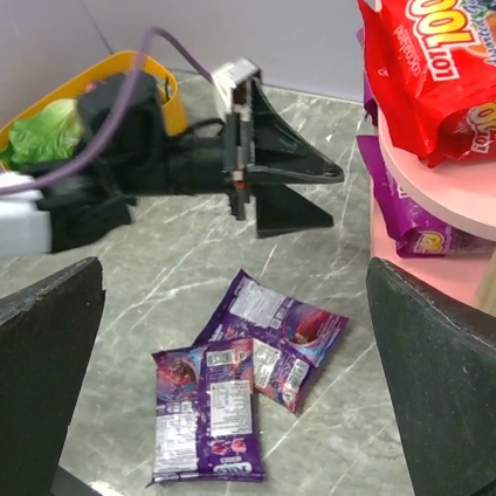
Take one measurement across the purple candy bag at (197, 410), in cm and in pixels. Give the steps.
Real span ≈ 12.1 cm
Edge pixels: (155, 412), (252, 409)
Span in pixels = √((252 − 155)² + (412 − 409)²) = 97 px
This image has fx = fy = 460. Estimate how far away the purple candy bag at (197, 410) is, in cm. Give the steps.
Depth = focal length × real span ÷ span in pixels = 460 × 12.1 ÷ 97 = 57.4 cm
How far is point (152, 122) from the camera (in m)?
0.387
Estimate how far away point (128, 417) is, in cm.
59.6
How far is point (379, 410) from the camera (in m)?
0.539
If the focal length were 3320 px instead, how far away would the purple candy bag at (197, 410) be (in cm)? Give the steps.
Depth = focal length × real span ÷ span in pixels = 3320 × 12.1 ÷ 97 = 414.1 cm
